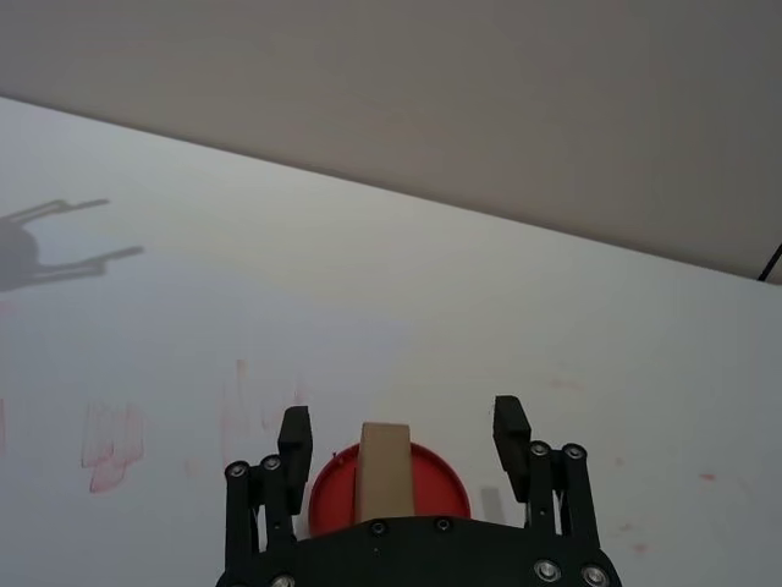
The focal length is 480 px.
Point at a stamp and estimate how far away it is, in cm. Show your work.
Location: (385, 470)
Edge pixels: (357, 472), (412, 472)
Span in the image = 412 − 357 = 55 px
Actual span ≈ 1.9 cm
Depth = focal length × actual span ÷ span in the image = 480 × 1.9 ÷ 55 = 16.6 cm
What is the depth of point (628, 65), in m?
0.347
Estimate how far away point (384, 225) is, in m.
0.391
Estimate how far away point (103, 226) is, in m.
0.358
